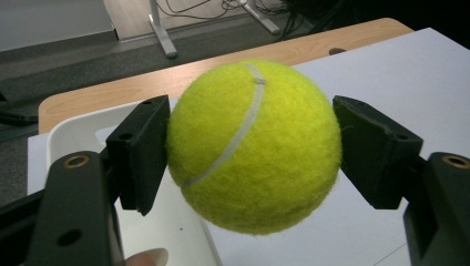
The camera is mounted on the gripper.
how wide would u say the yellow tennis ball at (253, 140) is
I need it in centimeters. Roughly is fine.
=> 6 centimetres.
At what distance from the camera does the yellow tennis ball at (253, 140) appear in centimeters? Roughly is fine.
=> 6 centimetres.
